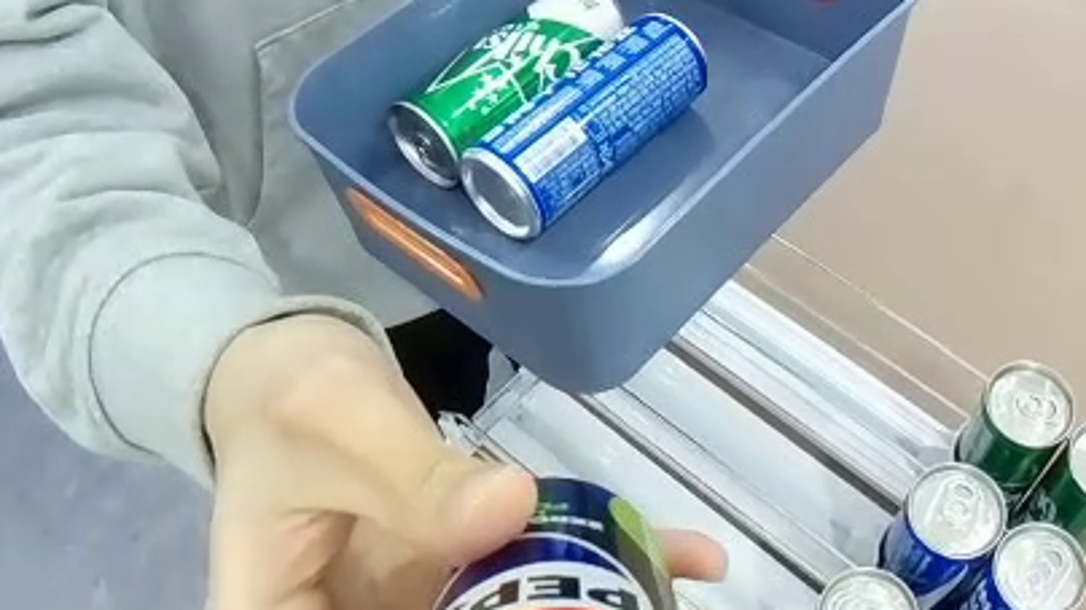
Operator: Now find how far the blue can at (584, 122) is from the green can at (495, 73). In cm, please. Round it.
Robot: 6
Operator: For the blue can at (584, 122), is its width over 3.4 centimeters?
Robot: Yes.
